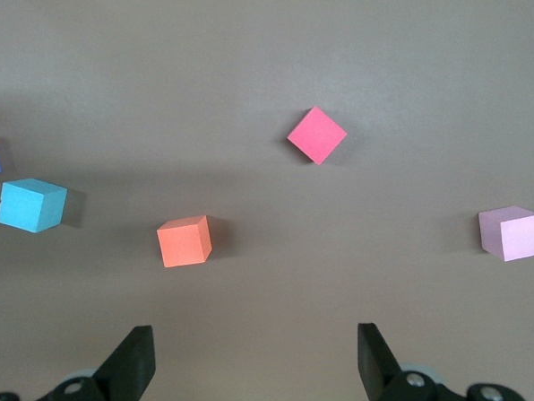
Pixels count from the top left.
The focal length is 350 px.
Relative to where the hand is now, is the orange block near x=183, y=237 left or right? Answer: left
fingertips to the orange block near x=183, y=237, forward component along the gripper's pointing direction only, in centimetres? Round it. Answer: 34
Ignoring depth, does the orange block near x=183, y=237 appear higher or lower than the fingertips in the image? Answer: higher
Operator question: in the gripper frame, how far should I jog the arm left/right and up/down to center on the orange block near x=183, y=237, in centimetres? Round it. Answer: 13 to the left, 3 down
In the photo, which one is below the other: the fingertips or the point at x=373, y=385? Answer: the point at x=373, y=385
